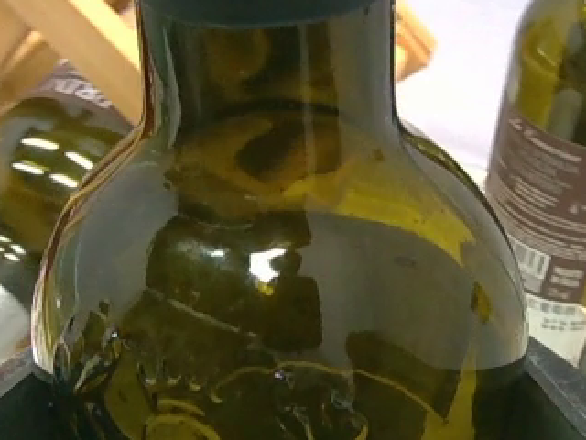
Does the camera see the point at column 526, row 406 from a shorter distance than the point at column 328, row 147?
Nope.
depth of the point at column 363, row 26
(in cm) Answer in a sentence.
The point at column 363, row 26 lies at roughly 7 cm from the camera.
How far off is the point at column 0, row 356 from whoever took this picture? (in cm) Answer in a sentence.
The z-distance from the camera to the point at column 0, row 356 is 20 cm.
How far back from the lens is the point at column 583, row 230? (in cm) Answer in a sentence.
The picture puts the point at column 583, row 230 at a depth of 27 cm.
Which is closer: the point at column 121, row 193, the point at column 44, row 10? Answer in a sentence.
When the point at column 121, row 193 and the point at column 44, row 10 are compared by distance to the camera, the closer is the point at column 121, row 193.
